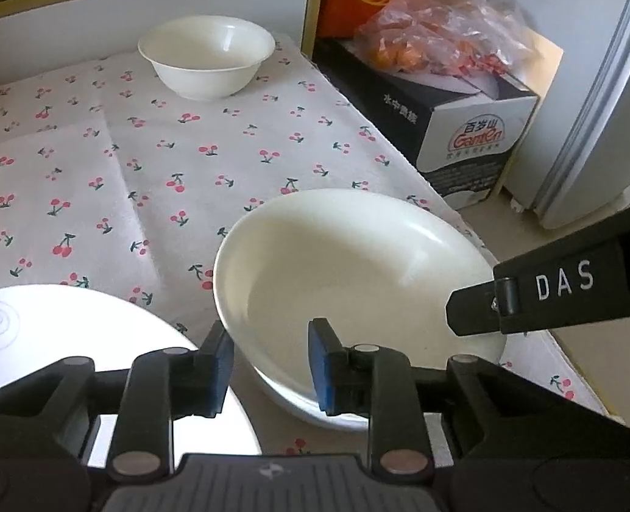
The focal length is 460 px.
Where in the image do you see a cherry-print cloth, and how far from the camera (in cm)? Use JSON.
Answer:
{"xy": [77, 177], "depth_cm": 28.1}

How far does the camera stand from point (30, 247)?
0.781ft

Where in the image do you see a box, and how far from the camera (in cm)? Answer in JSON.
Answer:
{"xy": [462, 128], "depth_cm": 61.4}

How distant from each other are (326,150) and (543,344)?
20.6cm

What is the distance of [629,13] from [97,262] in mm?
726

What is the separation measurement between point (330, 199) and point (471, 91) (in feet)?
1.66

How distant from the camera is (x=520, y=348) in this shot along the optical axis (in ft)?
0.81

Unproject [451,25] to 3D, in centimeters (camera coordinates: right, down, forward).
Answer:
(18.3, -29.2, 51.4)

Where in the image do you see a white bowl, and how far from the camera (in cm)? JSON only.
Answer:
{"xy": [205, 55], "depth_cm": 38.5}

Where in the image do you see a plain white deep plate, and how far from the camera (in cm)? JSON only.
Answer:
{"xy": [352, 262], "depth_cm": 21.4}

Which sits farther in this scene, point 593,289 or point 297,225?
point 297,225

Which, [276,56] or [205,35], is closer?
[205,35]

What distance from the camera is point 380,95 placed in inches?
24.56

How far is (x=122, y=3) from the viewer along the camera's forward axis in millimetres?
370

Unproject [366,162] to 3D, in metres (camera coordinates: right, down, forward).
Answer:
(0.039, -0.069, 0.330)

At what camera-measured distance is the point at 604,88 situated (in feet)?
1.84

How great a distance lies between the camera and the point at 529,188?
30.46 inches

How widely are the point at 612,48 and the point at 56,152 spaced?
28.66 inches

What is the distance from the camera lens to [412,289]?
21.1cm

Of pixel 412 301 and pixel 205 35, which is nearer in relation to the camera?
pixel 412 301

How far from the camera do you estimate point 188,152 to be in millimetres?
314
